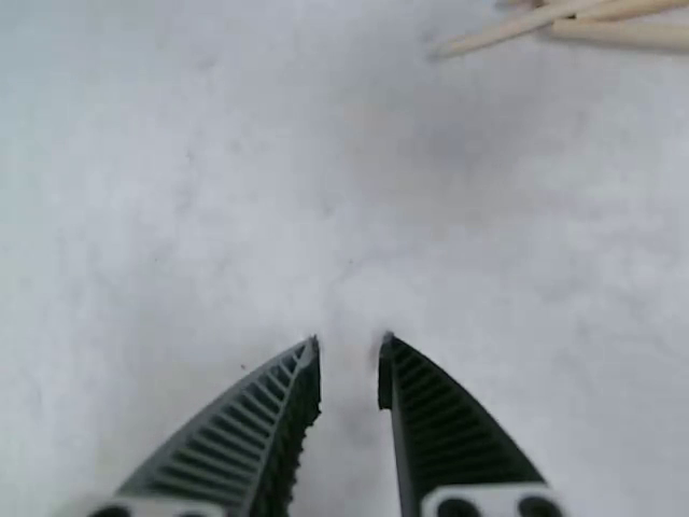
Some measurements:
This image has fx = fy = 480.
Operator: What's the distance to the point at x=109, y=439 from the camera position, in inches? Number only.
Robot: 6.5
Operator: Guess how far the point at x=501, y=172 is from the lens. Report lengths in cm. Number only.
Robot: 14.2
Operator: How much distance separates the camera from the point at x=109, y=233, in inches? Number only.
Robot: 7.2
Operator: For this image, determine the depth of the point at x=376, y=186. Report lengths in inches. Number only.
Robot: 6.1
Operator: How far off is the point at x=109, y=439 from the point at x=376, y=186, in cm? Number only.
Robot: 12.3
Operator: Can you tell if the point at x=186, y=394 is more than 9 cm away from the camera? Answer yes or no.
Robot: yes
